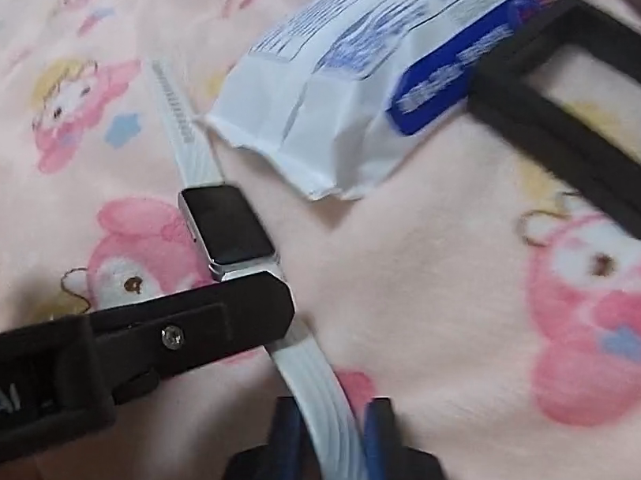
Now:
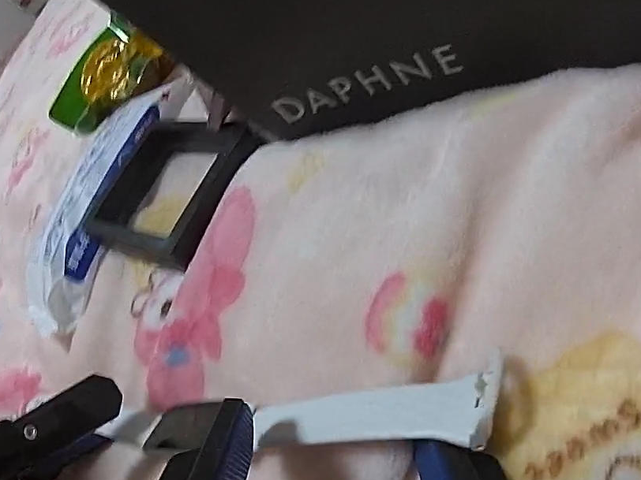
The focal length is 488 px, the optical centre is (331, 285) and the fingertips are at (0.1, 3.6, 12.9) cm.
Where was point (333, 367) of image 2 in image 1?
out of view
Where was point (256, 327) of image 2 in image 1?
out of view
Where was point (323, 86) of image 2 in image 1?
out of view
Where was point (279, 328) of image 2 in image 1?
out of view
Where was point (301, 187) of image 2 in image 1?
out of view
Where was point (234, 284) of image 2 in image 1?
out of view
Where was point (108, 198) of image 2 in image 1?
[502, 42]
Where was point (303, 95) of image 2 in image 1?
out of view
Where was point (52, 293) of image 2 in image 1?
[349, 129]
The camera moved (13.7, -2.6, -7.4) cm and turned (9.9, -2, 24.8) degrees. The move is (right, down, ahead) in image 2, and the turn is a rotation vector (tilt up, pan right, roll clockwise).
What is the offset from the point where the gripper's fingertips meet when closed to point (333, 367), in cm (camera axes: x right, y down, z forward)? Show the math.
Same point in image 1: out of view, so can't triangulate
Depth ≈ 12.8 cm
Right of the camera = (x − centre x) × depth / focal length = (333 − 331) × 12.8 / 488 = 0.1 cm
Down from the camera = (y − centre y) × depth / focal length = (367 − 285) × 12.8 / 488 = 2.2 cm
From the fingertips = (right, down, depth) − fingertips = (0.1, 2.2, 12.8) − (0.1, 3.6, 12.9) = (0.0, -1.4, -0.1) cm
Between the fingers? maybe
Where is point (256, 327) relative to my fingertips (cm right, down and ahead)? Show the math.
Same point in image 1: out of view, so can't triangulate
Depth ≈ 15.2 cm
Right of the camera = (x − centre x) × depth / focal length = (256 − 331) × 15.2 / 488 = -2.3 cm
Down from the camera = (y − centre y) × depth / focal length = (327 − 285) × 15.2 / 488 = 1.3 cm
From the fingertips = (right, down, depth) − fingertips = (-2.3, 1.3, 15.2) − (0.1, 3.6, 12.9) = (-2.4, -2.3, 2.3) cm
Between the fingers? no
